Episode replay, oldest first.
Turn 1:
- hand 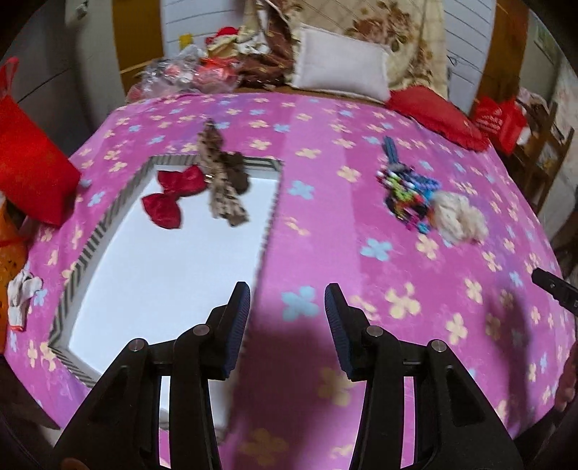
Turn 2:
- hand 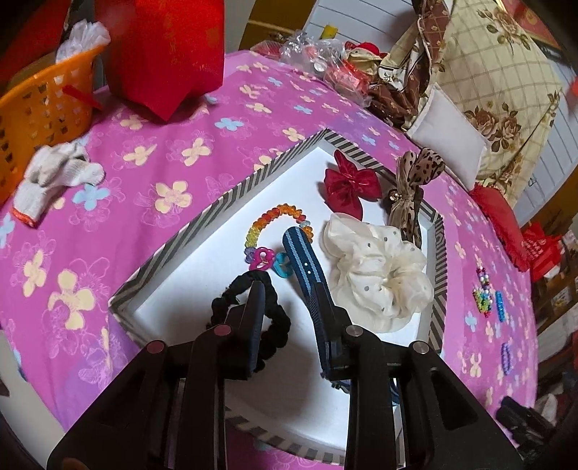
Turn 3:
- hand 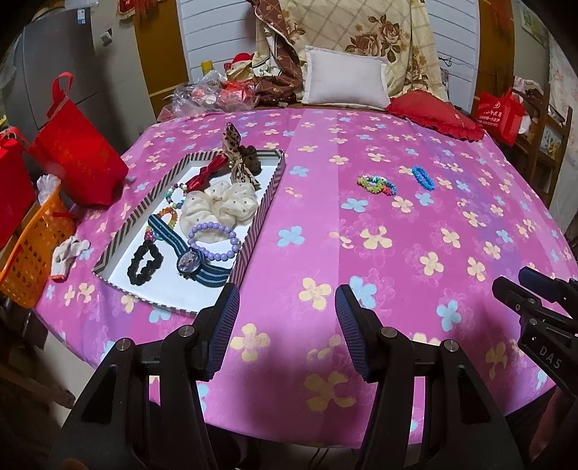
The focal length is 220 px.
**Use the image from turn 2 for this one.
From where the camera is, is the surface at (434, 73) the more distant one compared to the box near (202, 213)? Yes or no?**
Yes

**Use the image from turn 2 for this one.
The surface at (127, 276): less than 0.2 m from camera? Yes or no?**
Yes

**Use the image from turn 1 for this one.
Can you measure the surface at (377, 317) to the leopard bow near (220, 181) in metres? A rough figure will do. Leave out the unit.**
0.24

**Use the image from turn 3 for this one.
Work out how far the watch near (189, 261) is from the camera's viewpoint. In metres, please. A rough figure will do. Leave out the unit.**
0.27

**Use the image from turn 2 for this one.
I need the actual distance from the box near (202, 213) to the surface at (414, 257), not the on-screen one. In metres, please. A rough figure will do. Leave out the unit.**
0.20

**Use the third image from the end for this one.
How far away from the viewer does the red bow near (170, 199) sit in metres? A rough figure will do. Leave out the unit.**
0.27

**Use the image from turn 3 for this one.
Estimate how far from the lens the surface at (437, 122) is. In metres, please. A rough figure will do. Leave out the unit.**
0.58

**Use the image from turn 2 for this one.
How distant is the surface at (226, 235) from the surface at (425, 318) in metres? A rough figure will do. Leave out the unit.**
0.22

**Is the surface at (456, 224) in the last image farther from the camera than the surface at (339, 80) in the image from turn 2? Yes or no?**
No

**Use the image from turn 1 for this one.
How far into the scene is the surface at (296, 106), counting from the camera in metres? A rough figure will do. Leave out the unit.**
0.52

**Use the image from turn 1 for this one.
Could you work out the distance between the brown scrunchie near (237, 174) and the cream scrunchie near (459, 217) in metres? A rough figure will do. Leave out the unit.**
0.34

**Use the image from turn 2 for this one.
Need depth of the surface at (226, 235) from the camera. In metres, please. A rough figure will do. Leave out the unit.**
0.18

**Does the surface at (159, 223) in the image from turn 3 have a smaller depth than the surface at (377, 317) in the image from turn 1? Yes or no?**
No

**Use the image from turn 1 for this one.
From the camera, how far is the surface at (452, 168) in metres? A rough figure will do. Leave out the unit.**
0.41

